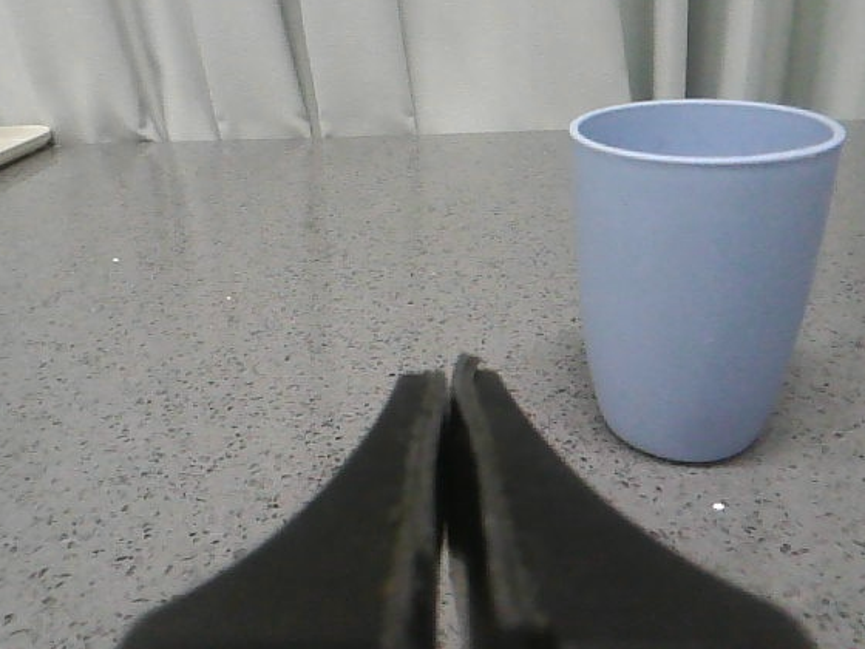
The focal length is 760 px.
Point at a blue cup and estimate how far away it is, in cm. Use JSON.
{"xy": [703, 280], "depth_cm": 21.1}
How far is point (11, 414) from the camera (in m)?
0.293
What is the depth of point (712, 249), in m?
0.206
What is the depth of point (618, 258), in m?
0.223
